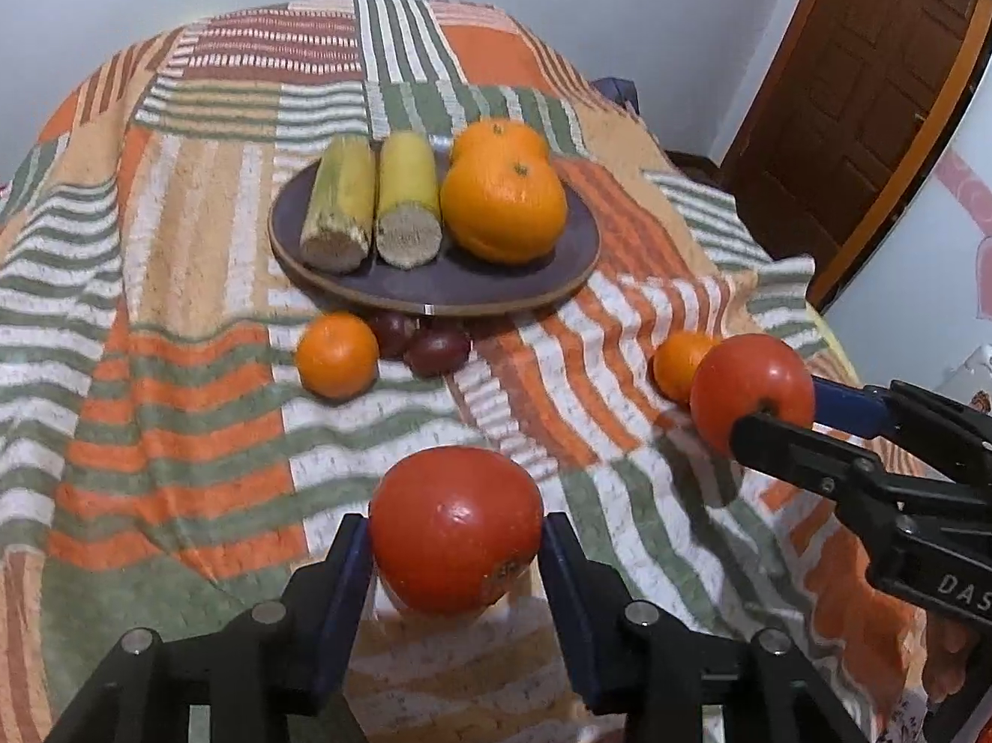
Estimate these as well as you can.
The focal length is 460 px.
Input: Moving sideways at a steady speed, the tomato at (x=750, y=373) would exit the picture quickest by heading which way, right or left? Return JSON.
Output: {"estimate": "right"}
Input: To avoid crossing, the arm entering from the image's left edge should take which object, the dark fruit at (x=442, y=349) or the tomato at (x=750, y=373)? Return JSON.
Output: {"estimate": "the dark fruit"}
